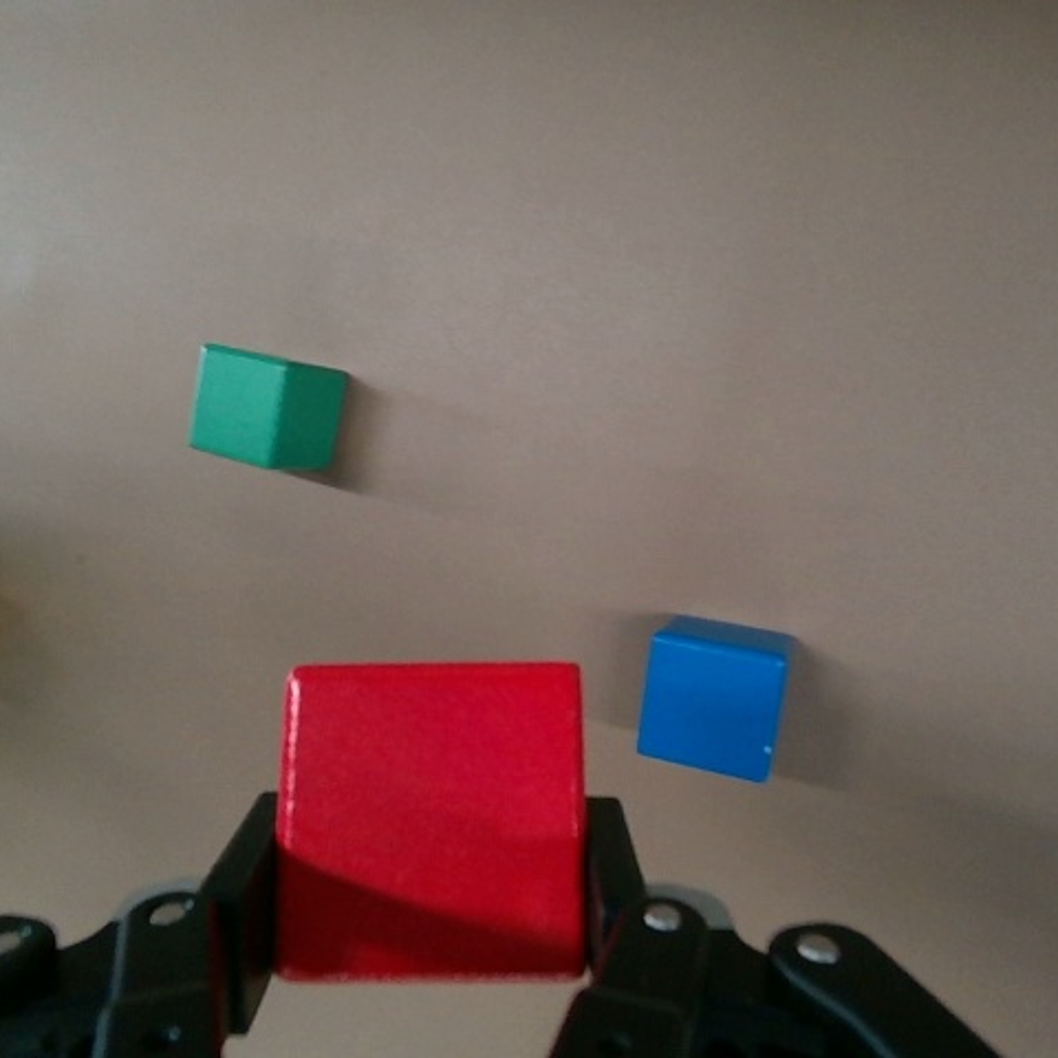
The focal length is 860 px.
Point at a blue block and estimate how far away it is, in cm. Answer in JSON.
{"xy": [715, 699], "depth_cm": 31.3}
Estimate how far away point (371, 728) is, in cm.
13.7
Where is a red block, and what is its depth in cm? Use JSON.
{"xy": [433, 818], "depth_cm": 13.3}
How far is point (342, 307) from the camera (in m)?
0.42
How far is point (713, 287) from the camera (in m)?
0.35
